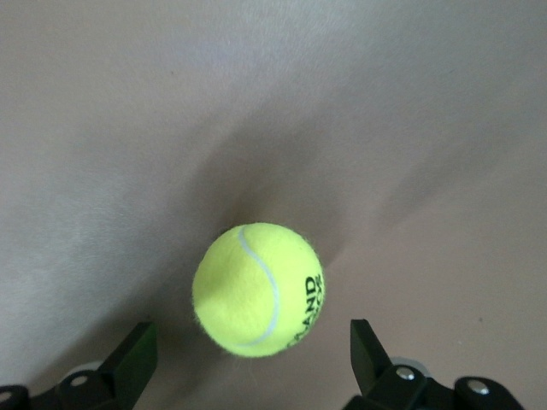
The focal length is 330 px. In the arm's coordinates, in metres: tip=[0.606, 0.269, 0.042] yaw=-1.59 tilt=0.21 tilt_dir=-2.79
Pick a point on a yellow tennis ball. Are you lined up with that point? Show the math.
Yellow tennis ball: pixel (259, 285)
Where the gripper would land: (253, 326)
Gap right in the image ≈ 0.003 m
Gap up in the image ≈ 0.028 m
Image right, in the arm's axes = (cos(yaw), sin(yaw)) = (cos(-1.59), sin(-1.59)) = (-0.019, -1.000)
Image up, in the arm's axes = (-sin(yaw), cos(yaw)) = (1.000, -0.019)
Move = gap right × image right + gap up × image up = 0.003 × (-0.019, -1.000) + 0.028 × (1.000, -0.019) = (0.028, -0.004) m
Goal = tip + move = (0.606, 0.269) + (0.028, -0.004) = (0.634, 0.265) m
Distance to move = √(0.028² + (-0.004)²) = 0.028 m
Lined up (within 0.02 m)? 0.028 ≥ 0.02, so no
